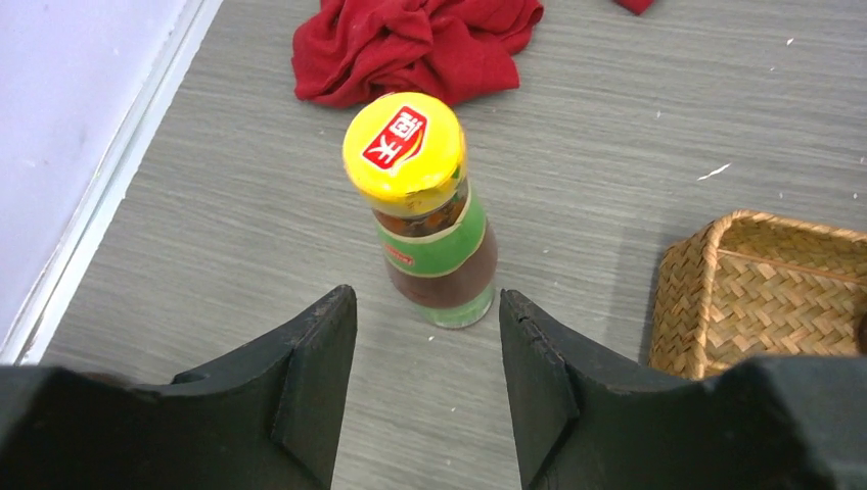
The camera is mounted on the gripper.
What forward advance puts the fingertips level with the yellow-capped sauce bottle located at x=429, y=230? Use a full sentence. Answer: The along-axis distance from the fingertips to the yellow-capped sauce bottle located at x=429, y=230 works out to 0.012m.
